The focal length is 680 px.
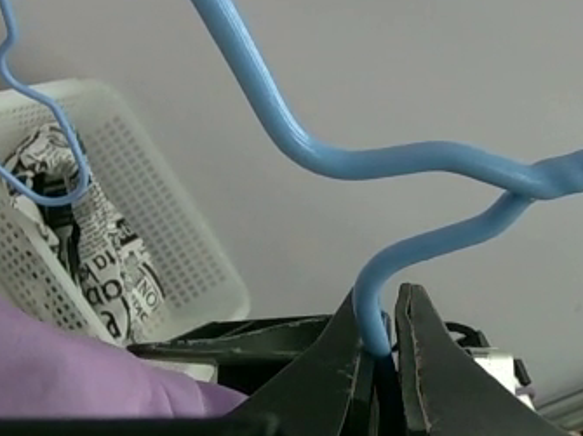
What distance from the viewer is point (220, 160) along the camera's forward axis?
88.9cm

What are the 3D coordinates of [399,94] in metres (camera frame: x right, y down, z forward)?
(0.127, -0.145, 0.786)

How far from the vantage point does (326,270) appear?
0.914 meters

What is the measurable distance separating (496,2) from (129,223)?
1.715ft

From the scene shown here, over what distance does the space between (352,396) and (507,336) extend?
87.3cm

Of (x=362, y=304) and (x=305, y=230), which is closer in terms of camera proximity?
(x=362, y=304)

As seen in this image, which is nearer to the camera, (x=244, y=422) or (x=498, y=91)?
(x=244, y=422)

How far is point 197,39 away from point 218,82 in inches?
2.20

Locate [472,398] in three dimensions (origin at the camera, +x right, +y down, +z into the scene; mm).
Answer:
(22, 22, 81)

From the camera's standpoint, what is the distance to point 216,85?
2.783ft

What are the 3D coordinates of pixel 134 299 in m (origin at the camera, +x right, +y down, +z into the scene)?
(-0.163, 0.087, 0.750)

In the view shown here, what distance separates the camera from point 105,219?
689mm

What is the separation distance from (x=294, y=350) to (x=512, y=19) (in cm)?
53.5

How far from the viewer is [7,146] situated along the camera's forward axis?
2.425 ft

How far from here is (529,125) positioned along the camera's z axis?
2.502ft

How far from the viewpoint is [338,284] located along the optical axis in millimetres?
918

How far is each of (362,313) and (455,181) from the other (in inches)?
28.49

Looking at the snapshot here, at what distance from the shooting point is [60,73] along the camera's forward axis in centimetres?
89.6

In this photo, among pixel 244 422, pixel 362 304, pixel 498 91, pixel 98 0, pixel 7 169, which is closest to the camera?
pixel 244 422

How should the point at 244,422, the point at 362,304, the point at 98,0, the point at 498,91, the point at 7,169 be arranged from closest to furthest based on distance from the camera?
the point at 244,422
the point at 362,304
the point at 7,169
the point at 498,91
the point at 98,0

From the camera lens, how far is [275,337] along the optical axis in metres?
0.345

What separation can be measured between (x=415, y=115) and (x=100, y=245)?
14.80 inches
